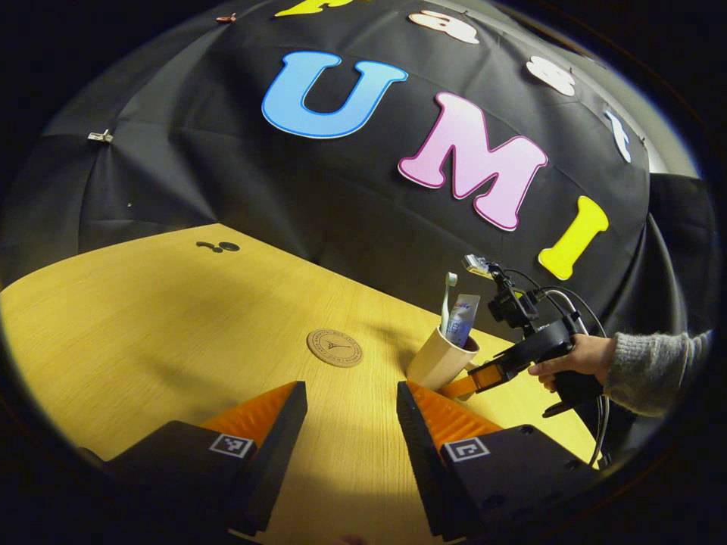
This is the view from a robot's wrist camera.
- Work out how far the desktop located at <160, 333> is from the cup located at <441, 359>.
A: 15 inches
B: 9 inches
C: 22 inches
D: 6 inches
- A
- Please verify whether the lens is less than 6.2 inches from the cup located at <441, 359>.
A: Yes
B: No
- B
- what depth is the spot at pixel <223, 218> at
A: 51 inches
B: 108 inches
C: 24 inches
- C
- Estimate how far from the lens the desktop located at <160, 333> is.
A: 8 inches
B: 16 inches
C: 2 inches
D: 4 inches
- A
